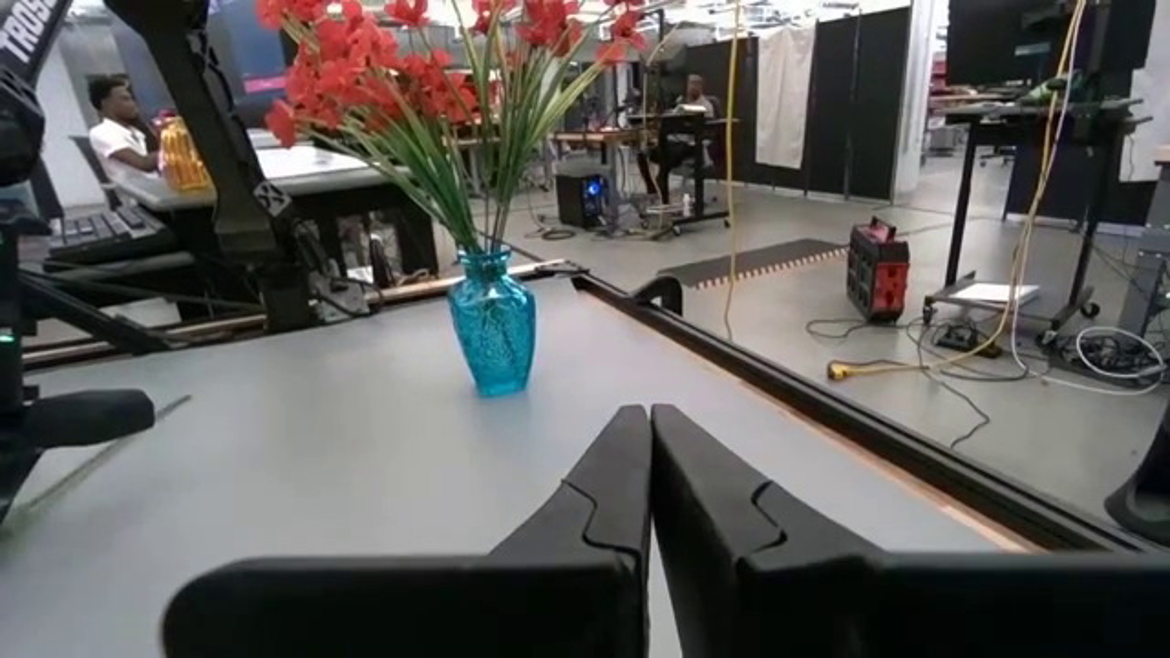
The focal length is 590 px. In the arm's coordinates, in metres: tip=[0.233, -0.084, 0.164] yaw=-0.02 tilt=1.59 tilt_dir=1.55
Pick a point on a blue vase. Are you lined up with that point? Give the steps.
Blue vase: pixel (494, 302)
Where the gripper would land if lowered straight down: below the picture
Error right in the picture: about -0.105 m
Error up in the picture: about 0.401 m
Picture right, in the arm's axes = (cos(yaw), sin(yaw)) = (cos(-0.02), sin(-0.02)) = (1.000, -0.020)
Picture up, in the arm's axes = (-sin(yaw), cos(yaw)) = (0.020, 1.000)
Move = error right * picture right + error up * picture up = -0.105 * (1.000, -0.020) + 0.401 * (0.020, 1.000) = (-0.097, 0.403) m
New position = tip + move = (0.233, -0.084) + (-0.097, 0.403) = (0.136, 0.319) m
Distance to move = sqrt((-0.097)^2 + 0.403^2) = 0.415 m
Lined up (within 0.02 m)? 0.415 >= 0.02, so no
